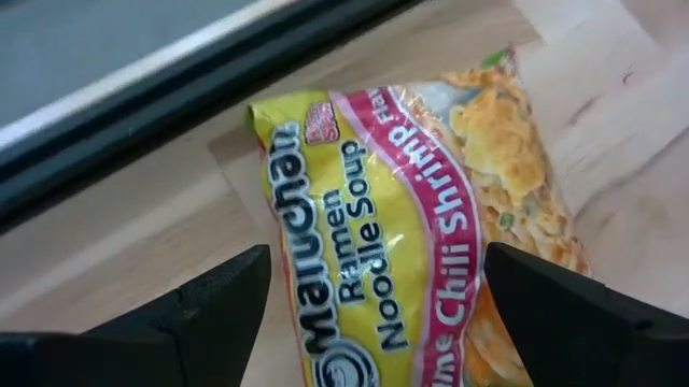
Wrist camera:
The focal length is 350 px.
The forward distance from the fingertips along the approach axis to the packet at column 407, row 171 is 1.1 centimetres.
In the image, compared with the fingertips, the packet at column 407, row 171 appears higher.
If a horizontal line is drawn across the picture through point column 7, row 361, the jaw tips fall above it.
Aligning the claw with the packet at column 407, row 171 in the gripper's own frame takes 0.9 centimetres right and 2.5 centimetres up.
